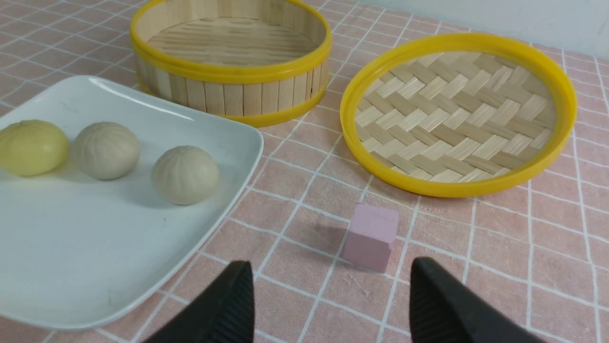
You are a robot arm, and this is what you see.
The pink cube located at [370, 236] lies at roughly 31 centimetres from the camera.
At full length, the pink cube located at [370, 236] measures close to 5 centimetres.
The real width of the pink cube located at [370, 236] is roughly 3 centimetres.
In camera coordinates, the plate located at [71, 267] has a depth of 31 centimetres.
